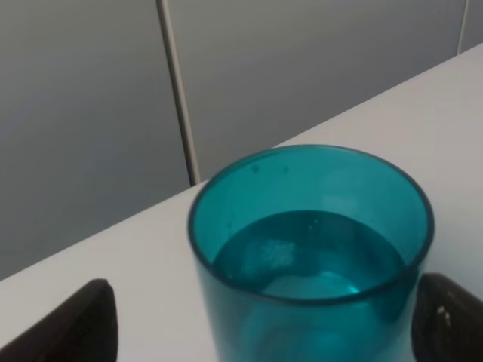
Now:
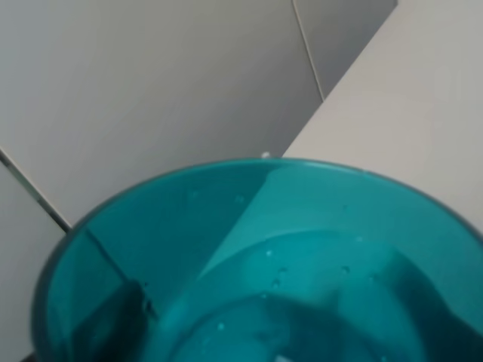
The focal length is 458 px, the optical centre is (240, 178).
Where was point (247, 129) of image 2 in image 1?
[373, 52]
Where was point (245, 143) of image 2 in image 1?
[363, 66]
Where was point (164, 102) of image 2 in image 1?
out of view
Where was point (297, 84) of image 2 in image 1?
[440, 33]
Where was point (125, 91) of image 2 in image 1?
out of view
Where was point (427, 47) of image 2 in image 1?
out of view
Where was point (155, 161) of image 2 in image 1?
[276, 29]
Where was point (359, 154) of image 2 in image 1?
out of view
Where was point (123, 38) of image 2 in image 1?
out of view
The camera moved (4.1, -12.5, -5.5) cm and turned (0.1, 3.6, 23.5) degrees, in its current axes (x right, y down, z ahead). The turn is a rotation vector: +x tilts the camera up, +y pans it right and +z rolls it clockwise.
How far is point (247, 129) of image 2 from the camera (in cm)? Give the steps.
In image 1: (373, 52)
Lens distortion: small
Corrected for the turn = (373, 52) rotated by (-0.1, -3.6, -23.5) degrees = (283, 18)
Disparity in y = 18 - 129 = -111 px
Pixels from centre = 18 - 178 = -160 px
Depth = (focal length · move down - pixels from centre · move ahead) / disparity = (458 · (-12.5) - (-160) · (-5.5)) / (-111) = (-5725 - 880) / (-111) = -6605 / (-111) = 59.5 cm
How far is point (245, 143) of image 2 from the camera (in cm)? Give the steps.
In image 1: (363, 66)
Lens distortion: small
Corrected for the turn = (363, 66) rotated by (-0.1, -3.6, -23.5) degrees = (280, 35)
Disparity in y = 35 - 143 = -108 px
Pixels from centre = 35 - 178 = -143 px
Depth = (focal length · move down - pixels from centre · move ahead) / disparity = (458 · (-12.5) - (-143) · (-5.5)) / (-108) = (-5725 - 786.5) / (-108) = -6511.5 / (-108) = 60.3 cm
